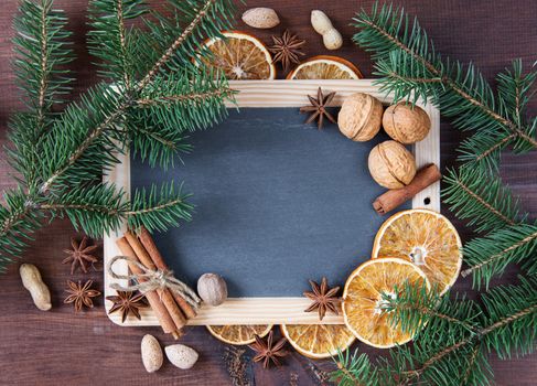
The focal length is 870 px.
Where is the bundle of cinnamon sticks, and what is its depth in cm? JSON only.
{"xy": [158, 298], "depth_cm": 67.8}
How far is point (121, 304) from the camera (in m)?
0.679
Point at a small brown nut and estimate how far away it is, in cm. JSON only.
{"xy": [391, 164], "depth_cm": 66.5}
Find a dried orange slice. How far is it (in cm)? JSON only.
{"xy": [373, 300], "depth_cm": 67.4}
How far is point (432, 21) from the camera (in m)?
0.707
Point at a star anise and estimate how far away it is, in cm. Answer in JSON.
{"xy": [323, 298], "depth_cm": 67.9}
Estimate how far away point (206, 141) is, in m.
0.687
